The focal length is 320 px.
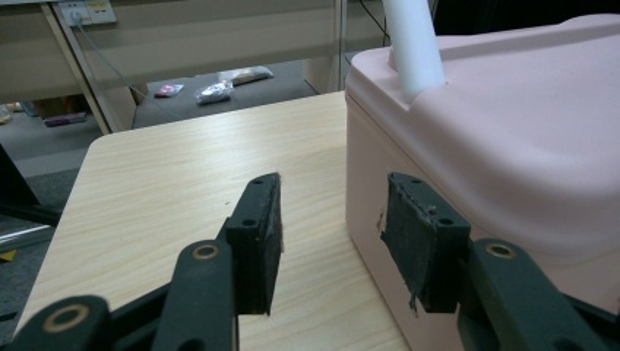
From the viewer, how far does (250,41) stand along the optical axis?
59.77 inches

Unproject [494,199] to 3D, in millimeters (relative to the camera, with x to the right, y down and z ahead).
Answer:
(63, 8, 108)

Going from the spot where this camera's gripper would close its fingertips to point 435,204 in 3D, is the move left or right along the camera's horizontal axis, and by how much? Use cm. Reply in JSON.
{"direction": "right", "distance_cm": 2.2}

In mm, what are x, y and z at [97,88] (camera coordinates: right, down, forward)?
(-955, -393, 1414)

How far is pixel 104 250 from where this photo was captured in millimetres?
270

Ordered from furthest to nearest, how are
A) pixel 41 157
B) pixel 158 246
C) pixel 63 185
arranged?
pixel 41 157, pixel 63 185, pixel 158 246

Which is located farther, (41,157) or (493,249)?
(41,157)

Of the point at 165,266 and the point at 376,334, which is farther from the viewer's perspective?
the point at 165,266

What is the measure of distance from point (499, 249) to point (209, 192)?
0.973 feet

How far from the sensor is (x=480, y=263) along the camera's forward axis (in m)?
0.062

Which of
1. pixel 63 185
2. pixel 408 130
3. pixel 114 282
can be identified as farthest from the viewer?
pixel 63 185

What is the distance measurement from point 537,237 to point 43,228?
59.04 inches

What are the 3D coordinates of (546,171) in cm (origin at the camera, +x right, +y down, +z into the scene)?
(7.4, -0.1, 9.9)

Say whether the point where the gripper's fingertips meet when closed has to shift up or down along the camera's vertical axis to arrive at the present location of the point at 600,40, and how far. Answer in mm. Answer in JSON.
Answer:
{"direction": "up", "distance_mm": 92}

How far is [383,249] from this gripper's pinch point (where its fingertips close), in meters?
0.108

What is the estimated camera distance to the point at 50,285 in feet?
0.803

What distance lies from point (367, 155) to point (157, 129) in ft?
1.151

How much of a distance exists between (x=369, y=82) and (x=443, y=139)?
5.8 cm

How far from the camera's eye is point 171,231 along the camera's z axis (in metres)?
0.284

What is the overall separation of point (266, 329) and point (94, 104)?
1.616 metres

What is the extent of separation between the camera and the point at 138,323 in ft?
0.207

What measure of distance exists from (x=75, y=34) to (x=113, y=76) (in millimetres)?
202

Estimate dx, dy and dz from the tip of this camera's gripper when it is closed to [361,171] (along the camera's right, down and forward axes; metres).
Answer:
(0.024, -0.010, 0.095)

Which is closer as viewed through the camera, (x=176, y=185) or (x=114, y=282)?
(x=114, y=282)

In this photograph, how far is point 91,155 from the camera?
39.2 cm

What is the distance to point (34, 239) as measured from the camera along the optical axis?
1149 millimetres

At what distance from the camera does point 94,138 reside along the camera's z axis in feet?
5.796
